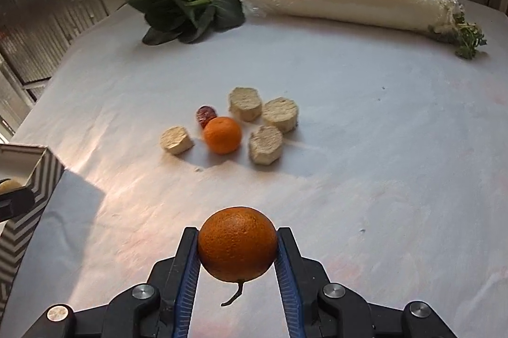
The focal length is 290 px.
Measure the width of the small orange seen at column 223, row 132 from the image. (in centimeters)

Around 3.2 cm, I'd say.

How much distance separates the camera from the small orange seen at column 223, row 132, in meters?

About 0.235 m from the camera.

